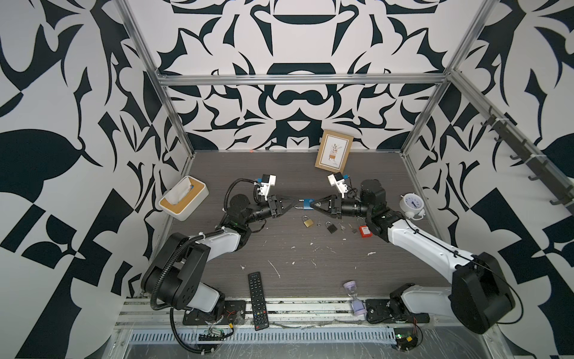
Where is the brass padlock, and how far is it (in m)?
(308, 223), 0.975 m
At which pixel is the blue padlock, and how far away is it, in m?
(308, 204), 0.748 m
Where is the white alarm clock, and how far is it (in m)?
(412, 205), 1.001 m
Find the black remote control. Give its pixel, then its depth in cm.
(259, 310), 74.8 cm
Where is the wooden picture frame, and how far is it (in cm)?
(334, 150), 111.7 cm
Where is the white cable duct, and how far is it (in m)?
(152, 336), 0.713 m
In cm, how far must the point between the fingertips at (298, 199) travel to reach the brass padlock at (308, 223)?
25.3
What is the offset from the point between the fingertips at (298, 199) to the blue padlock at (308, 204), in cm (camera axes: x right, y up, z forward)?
3.4, -1.3, -1.4
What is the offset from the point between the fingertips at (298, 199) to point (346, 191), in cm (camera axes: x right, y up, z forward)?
15.7, 2.9, -2.3
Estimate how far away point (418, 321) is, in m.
0.736
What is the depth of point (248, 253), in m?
0.887
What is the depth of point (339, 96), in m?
1.049
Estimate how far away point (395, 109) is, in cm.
109.2
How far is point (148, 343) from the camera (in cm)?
69.9
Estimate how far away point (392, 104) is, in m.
1.074
